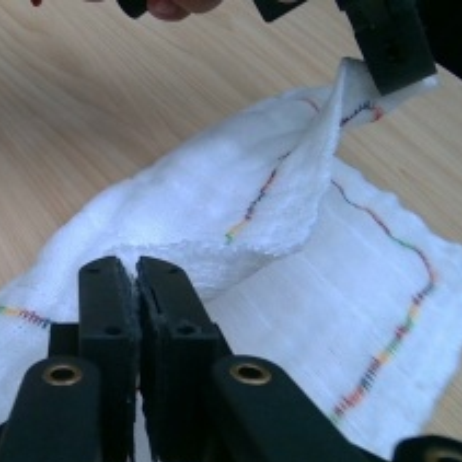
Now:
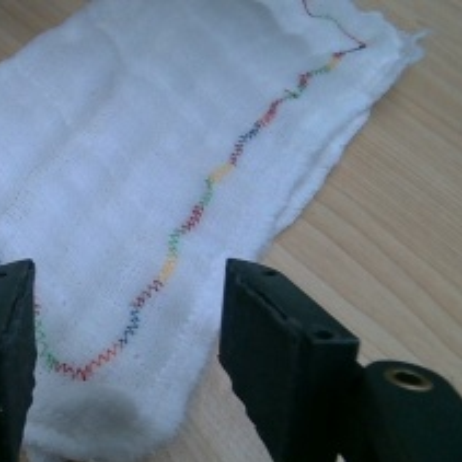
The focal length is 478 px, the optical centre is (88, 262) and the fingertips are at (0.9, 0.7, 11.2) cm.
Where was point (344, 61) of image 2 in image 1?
[432, 302]
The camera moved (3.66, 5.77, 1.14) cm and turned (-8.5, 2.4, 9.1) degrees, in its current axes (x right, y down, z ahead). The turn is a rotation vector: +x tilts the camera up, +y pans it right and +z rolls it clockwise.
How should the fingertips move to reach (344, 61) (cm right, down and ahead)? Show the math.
Same point in image 1: (432, 302)
Lens distortion: small
Corrected for the turn = (432, 302) rotated by (8.5, -2.4, -9.1) degrees = (401, 179)
Disparity in y = 179 - 61 = 118 px
Pixels from centre = 179 - 262 = -83 px
Depth = (focal length * move down - pixels from centre * move ahead) / disparity = (478 * 5.77 - (-83) * 1.14) / 118 = (2758.06 - (-94.62)) / 118 = 2852.68 / 118 = 24.2 cm
Right of the camera: about 13.1 cm
Down from the camera: about -10.3 cm
Offset = (right, down, depth) - fingertips = (13.1, -10.3, 24.2) - (0.9, 0.7, 11.2) = (12.2, -11.0, 13.0) cm
Between the fingers? no
